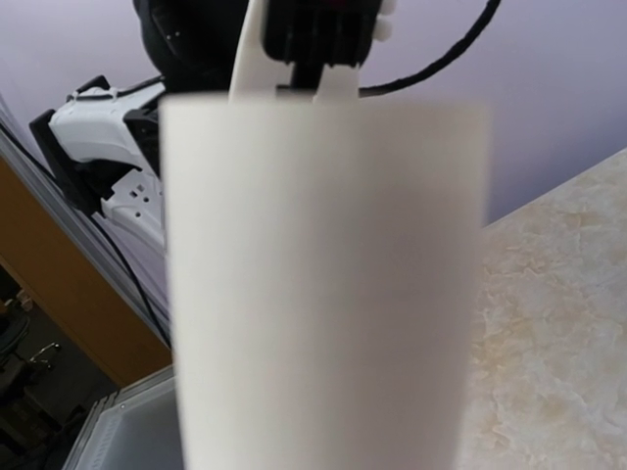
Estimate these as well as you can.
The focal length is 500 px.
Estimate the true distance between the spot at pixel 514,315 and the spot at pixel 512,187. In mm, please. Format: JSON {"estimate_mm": 248}
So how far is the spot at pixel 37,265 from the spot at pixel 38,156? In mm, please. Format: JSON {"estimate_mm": 898}
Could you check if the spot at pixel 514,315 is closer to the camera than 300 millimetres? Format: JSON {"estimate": false}
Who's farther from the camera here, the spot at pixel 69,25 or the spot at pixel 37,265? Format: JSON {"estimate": "spot at pixel 37,265"}
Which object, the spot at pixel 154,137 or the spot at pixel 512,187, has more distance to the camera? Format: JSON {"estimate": "spot at pixel 512,187"}
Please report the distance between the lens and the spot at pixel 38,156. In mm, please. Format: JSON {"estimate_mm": 676}
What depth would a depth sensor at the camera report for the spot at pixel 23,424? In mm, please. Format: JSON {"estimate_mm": 2862}
